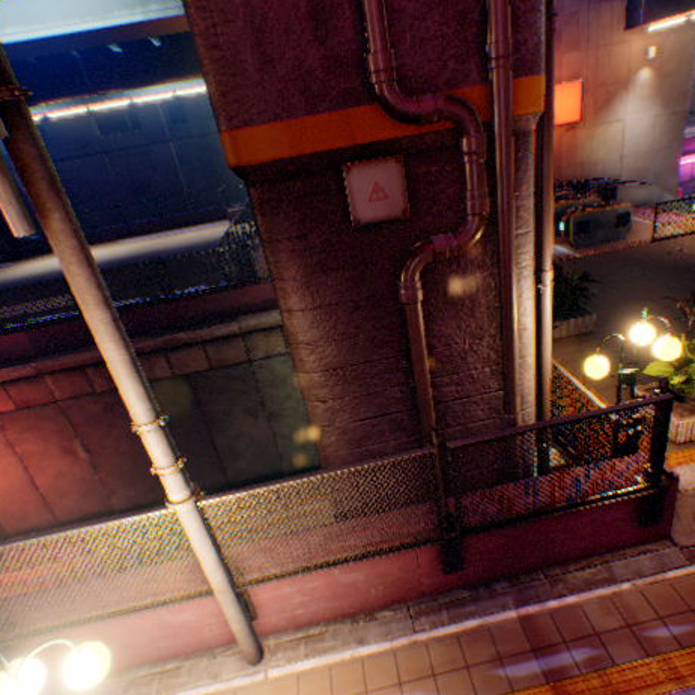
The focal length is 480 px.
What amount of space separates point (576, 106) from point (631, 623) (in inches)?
869

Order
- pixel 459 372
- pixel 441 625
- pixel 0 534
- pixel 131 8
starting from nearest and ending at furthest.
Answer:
pixel 441 625 < pixel 459 372 < pixel 131 8 < pixel 0 534

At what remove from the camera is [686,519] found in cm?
551

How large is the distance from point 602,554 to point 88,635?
5790 mm

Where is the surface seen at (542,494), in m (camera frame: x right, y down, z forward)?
(2.19, 1.65, 5.20)

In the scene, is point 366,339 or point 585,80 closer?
point 366,339

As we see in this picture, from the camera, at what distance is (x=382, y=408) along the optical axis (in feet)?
20.0

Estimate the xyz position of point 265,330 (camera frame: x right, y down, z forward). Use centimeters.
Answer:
(-249, -50, 1513)

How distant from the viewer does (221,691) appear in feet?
16.3

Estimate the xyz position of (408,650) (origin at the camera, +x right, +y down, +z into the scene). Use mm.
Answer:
(658, 3224, 4927)

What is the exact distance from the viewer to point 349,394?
597 cm

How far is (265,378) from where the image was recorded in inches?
623

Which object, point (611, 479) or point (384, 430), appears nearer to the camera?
point (611, 479)

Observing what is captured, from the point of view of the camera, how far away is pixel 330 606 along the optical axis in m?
5.31

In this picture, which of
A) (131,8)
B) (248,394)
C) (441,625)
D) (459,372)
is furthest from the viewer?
(248,394)

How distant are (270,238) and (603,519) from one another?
4836 mm

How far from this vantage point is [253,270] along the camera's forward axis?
14.8 m

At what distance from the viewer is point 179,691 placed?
5054 millimetres

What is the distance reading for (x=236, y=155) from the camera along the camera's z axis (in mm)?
4831

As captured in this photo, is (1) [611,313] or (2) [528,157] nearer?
(2) [528,157]

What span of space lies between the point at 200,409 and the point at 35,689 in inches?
515

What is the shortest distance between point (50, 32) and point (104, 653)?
14.1m

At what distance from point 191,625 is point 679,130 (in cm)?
2706
